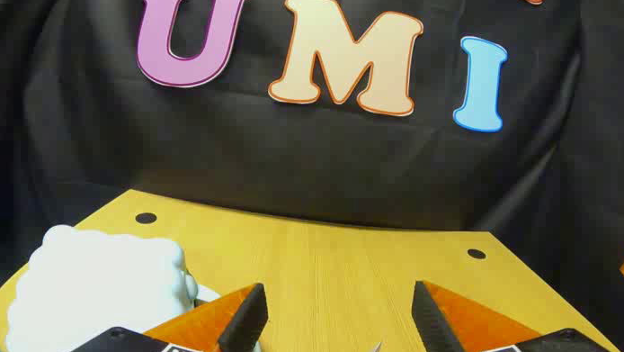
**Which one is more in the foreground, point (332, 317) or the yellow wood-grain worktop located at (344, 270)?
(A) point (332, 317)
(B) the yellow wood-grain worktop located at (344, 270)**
A

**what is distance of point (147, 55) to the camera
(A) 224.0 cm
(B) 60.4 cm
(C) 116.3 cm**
B

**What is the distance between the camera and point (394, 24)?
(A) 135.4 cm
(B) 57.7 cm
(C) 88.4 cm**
B

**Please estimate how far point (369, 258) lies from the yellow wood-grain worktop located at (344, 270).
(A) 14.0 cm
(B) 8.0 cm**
B

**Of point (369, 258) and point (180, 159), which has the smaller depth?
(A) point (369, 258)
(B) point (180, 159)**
A

